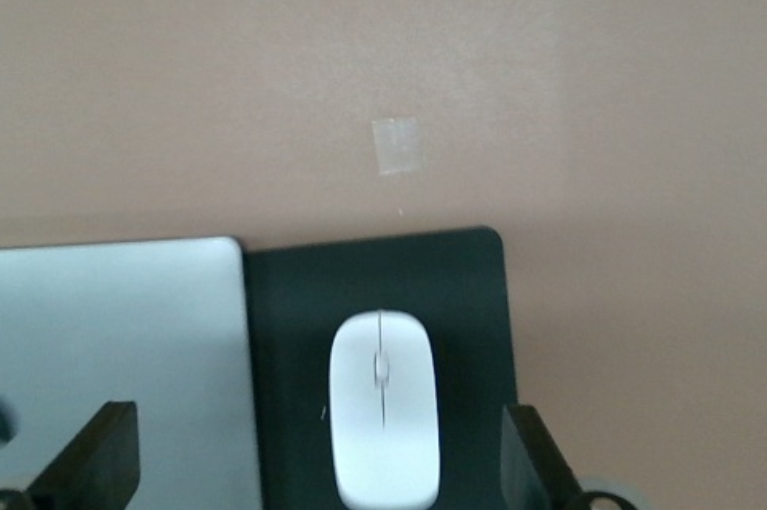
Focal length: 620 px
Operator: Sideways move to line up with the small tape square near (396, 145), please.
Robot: Roughly 3.0 cm right for the small tape square near (396, 145).
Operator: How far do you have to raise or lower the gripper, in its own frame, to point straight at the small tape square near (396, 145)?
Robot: Moving 6.8 cm up aligns it.
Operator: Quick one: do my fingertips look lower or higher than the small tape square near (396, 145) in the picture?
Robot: In the picture, the fingertips appear lower than the small tape square near (396, 145).
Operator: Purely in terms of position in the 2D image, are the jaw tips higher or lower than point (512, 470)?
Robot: In the 2D image, the jaw tips appear higher than point (512, 470).
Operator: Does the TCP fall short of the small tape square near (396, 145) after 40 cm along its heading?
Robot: no
